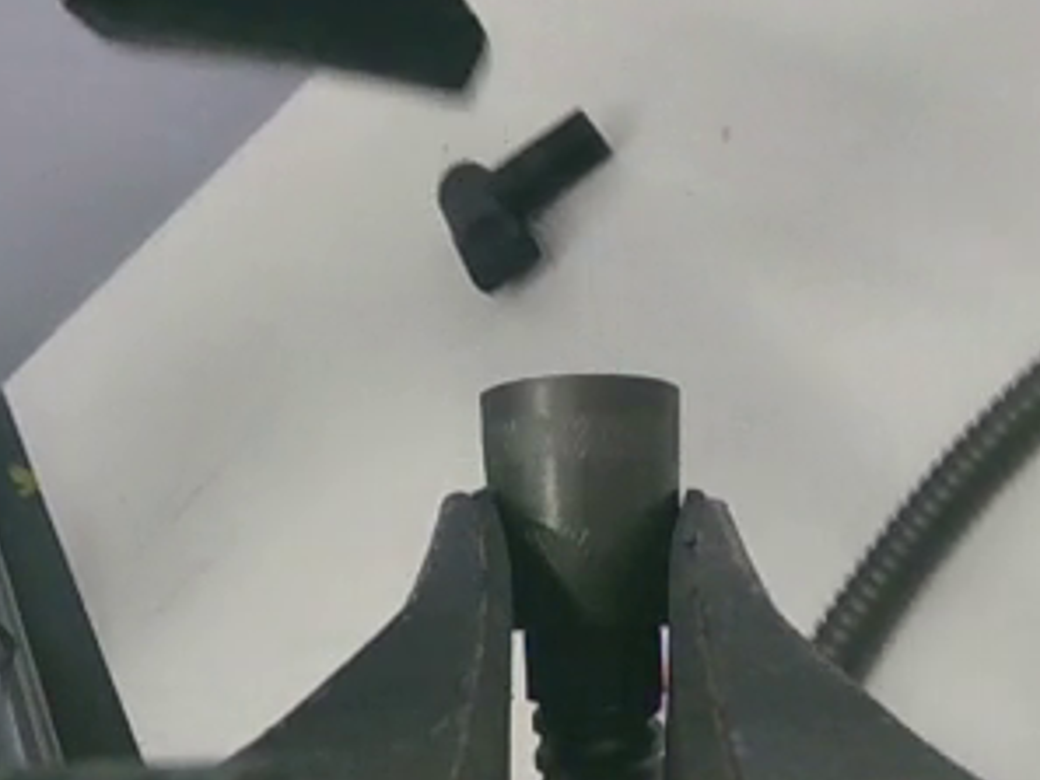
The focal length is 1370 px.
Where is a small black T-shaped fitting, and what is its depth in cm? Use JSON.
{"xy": [488, 208], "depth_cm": 46.0}
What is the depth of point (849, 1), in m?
0.458
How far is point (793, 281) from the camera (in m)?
0.388
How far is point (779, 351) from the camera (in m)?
0.374
